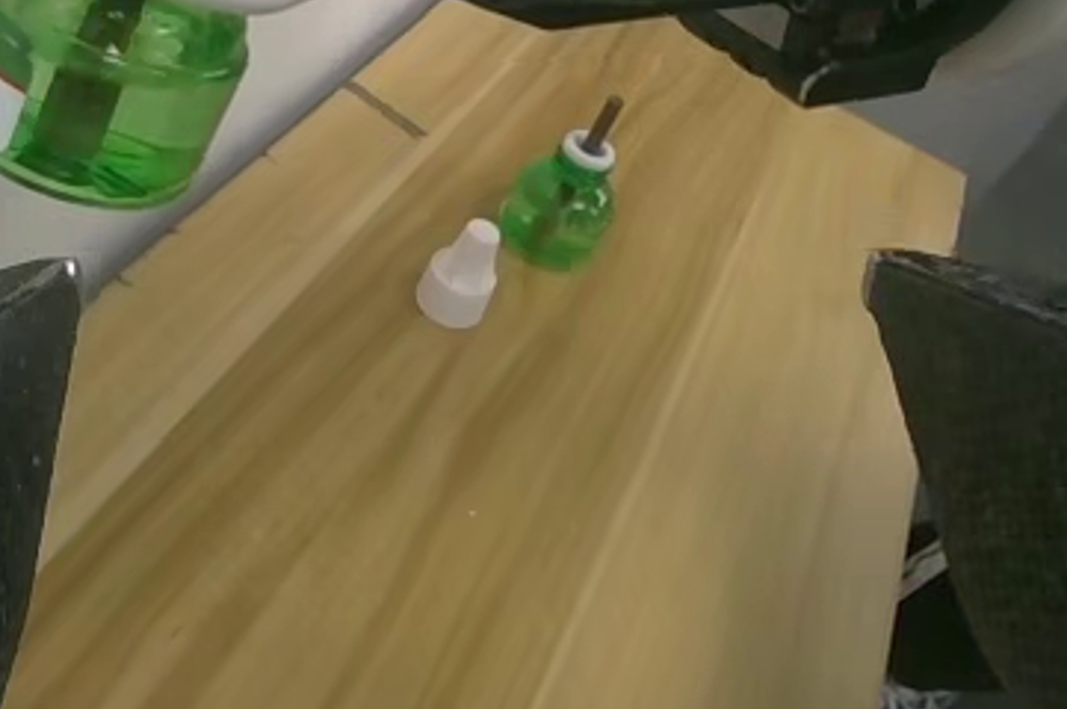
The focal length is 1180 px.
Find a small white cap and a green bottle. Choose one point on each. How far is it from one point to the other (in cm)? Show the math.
Small white cap: pixel (459, 279), depth ≈ 44.3 cm
Green bottle: pixel (557, 211), depth ≈ 47.6 cm
Gap in the image plane ≈ 4.9 cm
Depth gap = 47.6 - 44.3 = 3.3 cm
Distance = sqrt(gap in the image plane^2 + depth gap^2) = sqrt(4.9^2 + 3.3^2) = 5.9 cm
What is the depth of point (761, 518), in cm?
41.7
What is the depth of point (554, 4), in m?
0.150
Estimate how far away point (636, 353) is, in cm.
46.6
